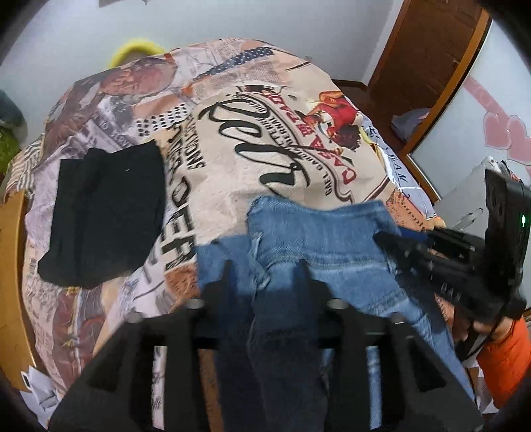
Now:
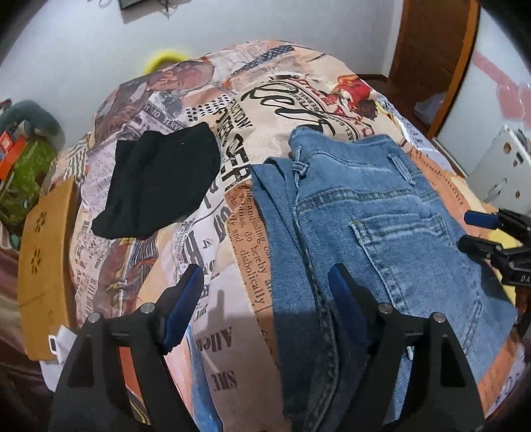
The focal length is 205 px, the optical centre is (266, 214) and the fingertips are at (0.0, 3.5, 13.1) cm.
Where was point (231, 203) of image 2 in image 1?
[173, 288]
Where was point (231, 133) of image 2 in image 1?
[179, 172]
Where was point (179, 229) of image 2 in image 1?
[122, 290]
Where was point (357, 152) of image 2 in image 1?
[338, 232]
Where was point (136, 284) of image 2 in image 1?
[89, 343]
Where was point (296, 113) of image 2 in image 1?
[262, 151]
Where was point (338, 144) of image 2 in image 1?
[315, 221]
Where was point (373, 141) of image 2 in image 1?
[360, 210]
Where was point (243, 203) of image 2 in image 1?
[186, 292]
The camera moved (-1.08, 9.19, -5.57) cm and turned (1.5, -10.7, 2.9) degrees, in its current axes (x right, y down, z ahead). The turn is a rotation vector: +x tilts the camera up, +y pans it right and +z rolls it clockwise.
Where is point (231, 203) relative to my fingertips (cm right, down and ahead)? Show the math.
Same point in image 1: (173, 288)
Lens distortion: too large to triangulate
Estimated depth ≈ 23.9 cm
Right of the camera = (x − centre x) × depth / focal length = (231 − 266) × 23.9 / 205 = -4.1 cm
Down from the camera = (y − centre y) × depth / focal length = (203 − 214) × 23.9 / 205 = -1.3 cm
Offset = (right, down, depth) − fingertips = (-4.1, -1.3, 23.9) − (0.0, 3.5, 13.1) = (-4.1, -4.8, 10.8) cm
Between the fingers? no
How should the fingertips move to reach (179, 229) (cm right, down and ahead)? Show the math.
Same point in image 1: (122, 290)
Lens distortion: too large to triangulate
Estimated depth ≈ 29.2 cm
Right of the camera ≈ -13.3 cm
Down from the camera ≈ 2.3 cm
Offset = (right, down, depth) − fingertips = (-13.3, 2.3, 29.2) − (0.0, 3.5, 13.1) = (-13.3, -1.2, 16.1) cm
Between the fingers? no
